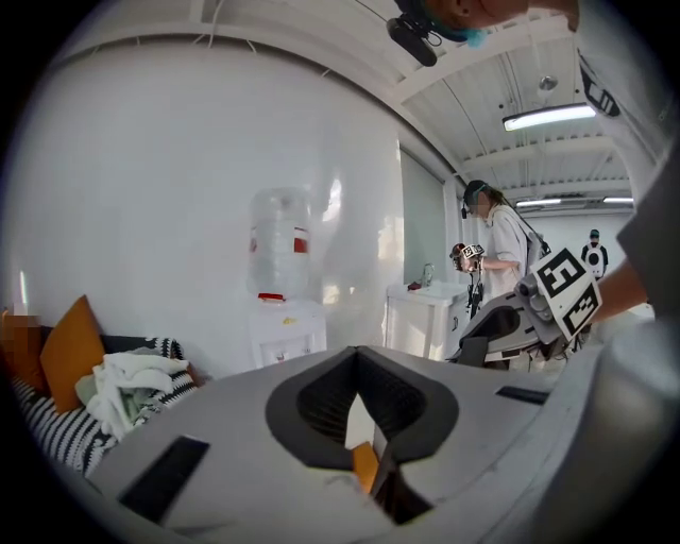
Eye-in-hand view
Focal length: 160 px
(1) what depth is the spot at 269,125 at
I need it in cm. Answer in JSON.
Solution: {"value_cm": 66}
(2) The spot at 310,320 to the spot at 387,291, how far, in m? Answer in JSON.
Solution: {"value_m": 0.78}
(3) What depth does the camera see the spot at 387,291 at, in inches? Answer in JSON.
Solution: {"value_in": 48}
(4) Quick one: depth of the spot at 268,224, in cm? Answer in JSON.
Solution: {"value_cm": 54}
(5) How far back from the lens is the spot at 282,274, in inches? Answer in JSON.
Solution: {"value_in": 23}
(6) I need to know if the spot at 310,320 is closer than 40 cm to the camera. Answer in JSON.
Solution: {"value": false}
